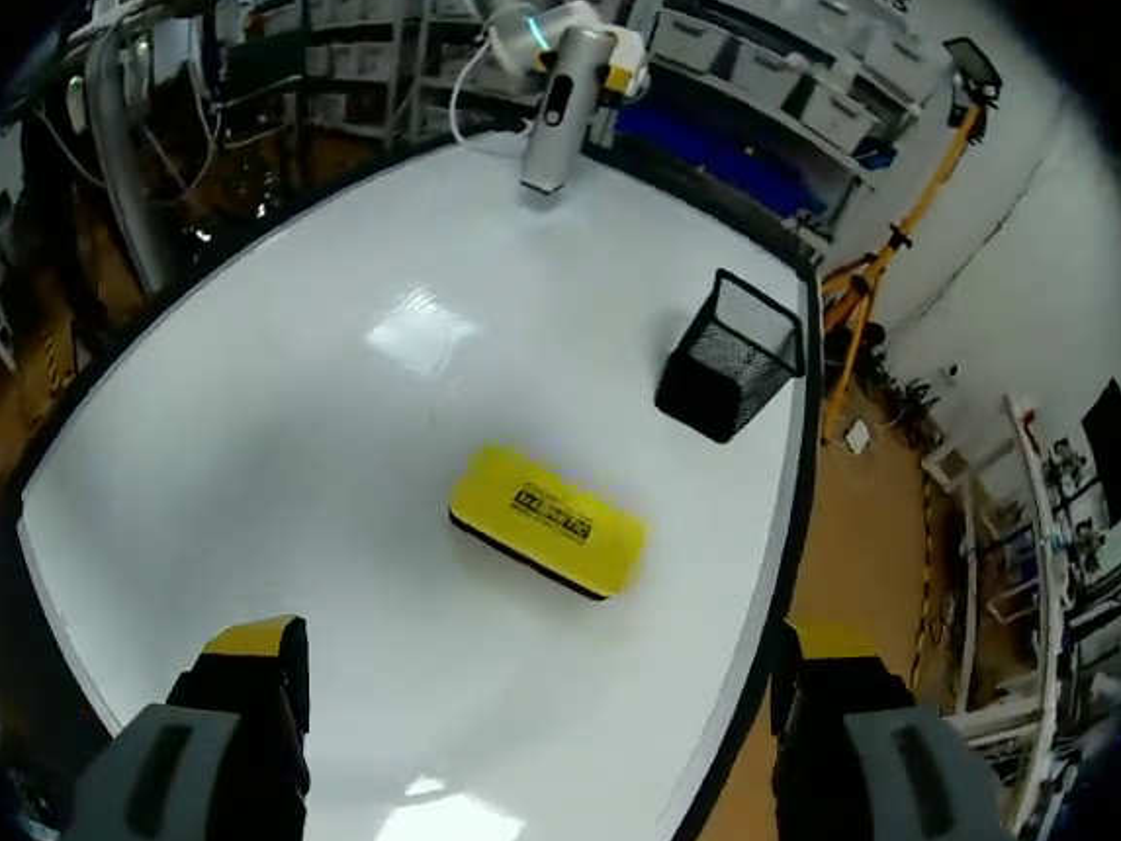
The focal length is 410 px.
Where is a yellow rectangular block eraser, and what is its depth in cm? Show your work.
Location: (511, 501)
Opposite edges: (463, 476), (635, 570)
Size in pixels = √((635 − 463)² + (570 − 476)²) = 196 px
Actual size ≈ 10.9 cm
Depth = focal length × actual size / size in pixels = 410 × 10.9 / 196 = 22.8 cm
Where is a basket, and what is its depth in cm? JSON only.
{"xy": [740, 349], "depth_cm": 23.2}
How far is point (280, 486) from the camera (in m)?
0.226
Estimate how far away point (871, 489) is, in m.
1.403
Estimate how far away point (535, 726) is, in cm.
18.8
